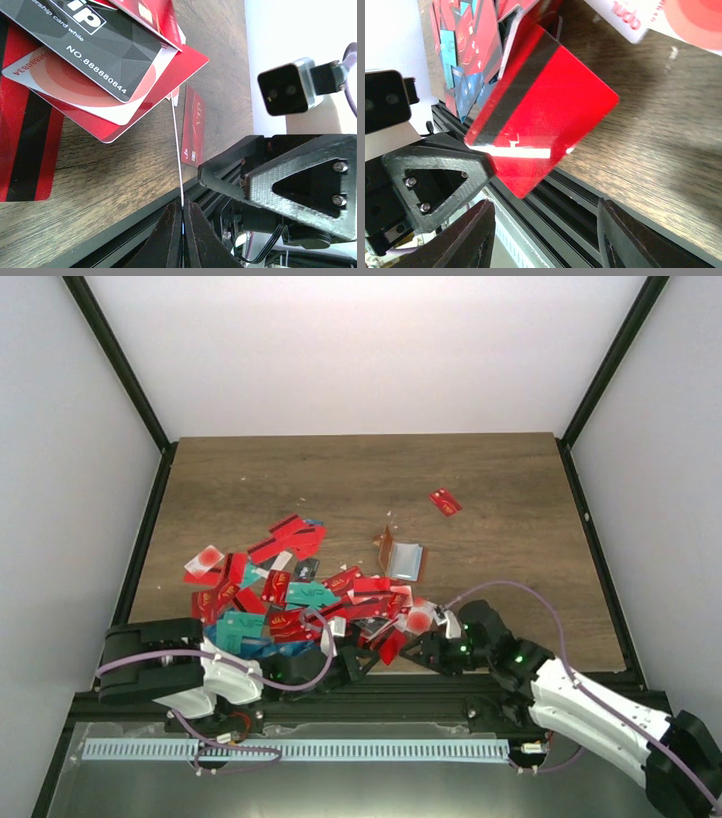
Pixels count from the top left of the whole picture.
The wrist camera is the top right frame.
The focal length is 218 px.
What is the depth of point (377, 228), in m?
0.150
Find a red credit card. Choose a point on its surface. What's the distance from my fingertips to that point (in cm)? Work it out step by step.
Where the fingertips would meet: pixel (545, 212), depth ≈ 9.5 cm
Red credit card: pixel (549, 120), depth ≈ 11.0 cm
Ahead = object depth − fingertip depth = 11.0 − 9.5 = 1.5 cm
Right of the fingertips ≈ 0.2 cm
Down from the fingertips ≈ -4.1 cm
Distance = √(ahead² + right² + down²) = √(1.5² + 0.2² + (-4.1)²) = 4.4 cm
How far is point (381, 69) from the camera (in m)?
0.162
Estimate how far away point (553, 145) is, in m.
0.113
